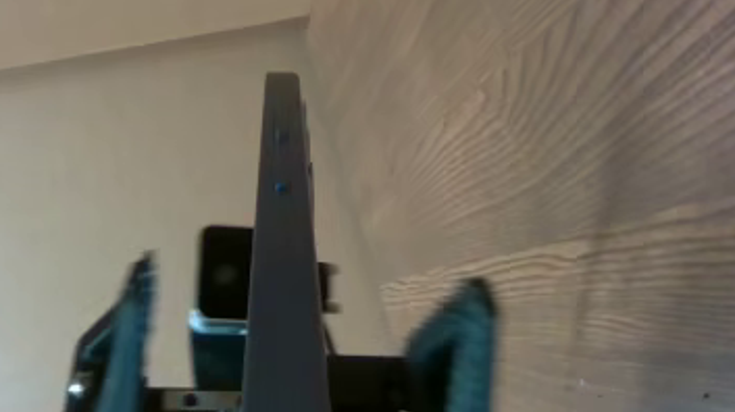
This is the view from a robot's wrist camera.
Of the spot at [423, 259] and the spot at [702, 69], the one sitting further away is the spot at [423, 259].
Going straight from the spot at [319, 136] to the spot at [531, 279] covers fifty-two centimetres.
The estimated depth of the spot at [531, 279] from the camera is fifty-one centimetres.
